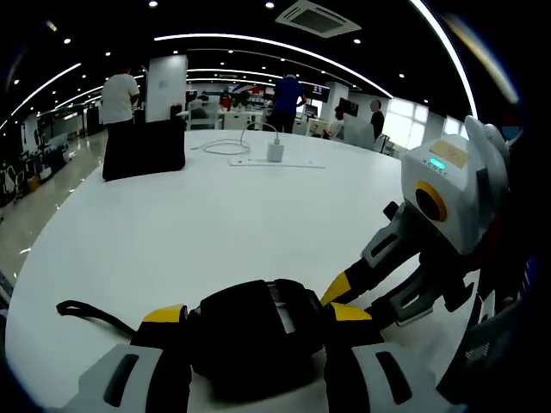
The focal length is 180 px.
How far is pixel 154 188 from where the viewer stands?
0.315 m

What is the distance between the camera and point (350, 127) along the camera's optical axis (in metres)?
1.303

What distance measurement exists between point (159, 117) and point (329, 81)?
5714mm

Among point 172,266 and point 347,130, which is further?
point 347,130

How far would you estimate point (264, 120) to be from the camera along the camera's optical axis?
9.751 feet

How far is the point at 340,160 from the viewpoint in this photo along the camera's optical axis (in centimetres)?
67.1

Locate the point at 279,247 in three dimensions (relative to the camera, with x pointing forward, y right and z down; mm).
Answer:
(232, 18, 36)

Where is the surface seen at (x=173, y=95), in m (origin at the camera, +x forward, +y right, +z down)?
(3.851, -2.600, -3.522)

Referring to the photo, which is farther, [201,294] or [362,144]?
[362,144]

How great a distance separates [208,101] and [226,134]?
7.377 ft

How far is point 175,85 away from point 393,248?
19.204ft

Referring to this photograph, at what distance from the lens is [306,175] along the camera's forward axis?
1.511 feet

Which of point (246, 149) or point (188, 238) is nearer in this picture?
point (188, 238)

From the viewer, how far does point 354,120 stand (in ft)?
4.234

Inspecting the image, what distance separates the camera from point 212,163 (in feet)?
1.485

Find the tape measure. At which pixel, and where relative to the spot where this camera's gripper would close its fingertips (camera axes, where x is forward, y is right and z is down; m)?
(259, 336), offset (-0.046, -0.006, -0.006)

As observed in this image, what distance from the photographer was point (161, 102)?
12.544ft

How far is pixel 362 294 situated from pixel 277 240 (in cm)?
13.1
